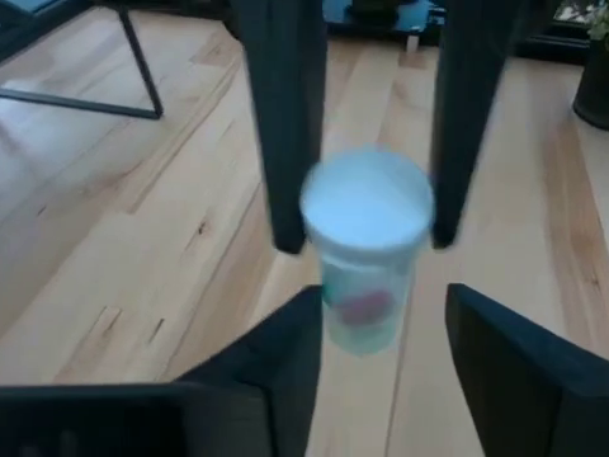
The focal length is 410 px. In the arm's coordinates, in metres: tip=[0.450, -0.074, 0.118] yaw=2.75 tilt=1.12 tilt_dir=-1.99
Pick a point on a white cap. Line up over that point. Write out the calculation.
White cap: at (366, 197)
Spot straight below the gripper: (384, 304)
Gap right in the image ≈ -0.009 m
Gap up in the image ≈ -0.002 m
Image right, in the arm's axes = (cos(yaw), sin(yaw)) = (cos(2.75), sin(2.75)) = (-0.924, 0.382)
Image up, in the arm's axes = (-sin(yaw), cos(yaw)) = (-0.382, -0.924)
Move = gap right × image right + gap up × image up = -0.009 × (-0.924, 0.382) + (-0.002) × (-0.382, -0.924) = (0.009, -0.002) m
Target = tip + move = (0.450, -0.074) + (0.009, -0.002) = (0.459, -0.076) m
Distance to move = √(0.009² + (-0.002)²) = 0.009 m
Lined up before the move (within 0.02 m)? 0.009 < 0.02, so yes
